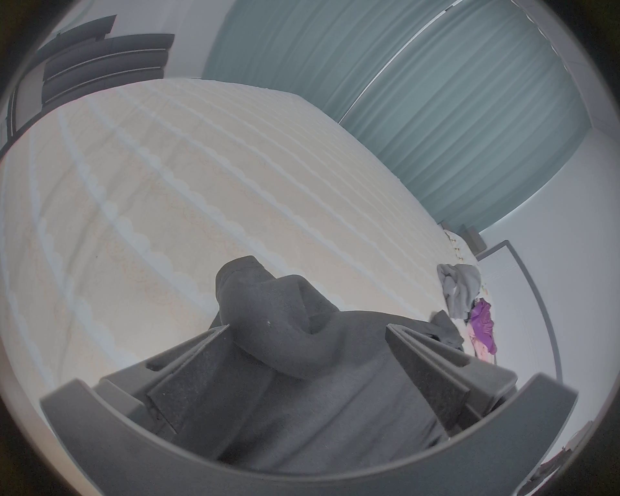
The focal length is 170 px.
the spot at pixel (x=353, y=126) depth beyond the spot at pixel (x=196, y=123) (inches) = 35.9
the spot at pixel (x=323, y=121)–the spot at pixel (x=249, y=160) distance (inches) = 28.8
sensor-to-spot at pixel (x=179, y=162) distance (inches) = 6.5
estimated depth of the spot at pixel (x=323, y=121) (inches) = 28.9
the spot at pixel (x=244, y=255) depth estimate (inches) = 6.4
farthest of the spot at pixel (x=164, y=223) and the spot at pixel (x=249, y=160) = spot at pixel (x=249, y=160)
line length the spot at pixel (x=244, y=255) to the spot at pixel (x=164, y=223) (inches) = 3.4
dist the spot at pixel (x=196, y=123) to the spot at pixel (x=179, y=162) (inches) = 5.1
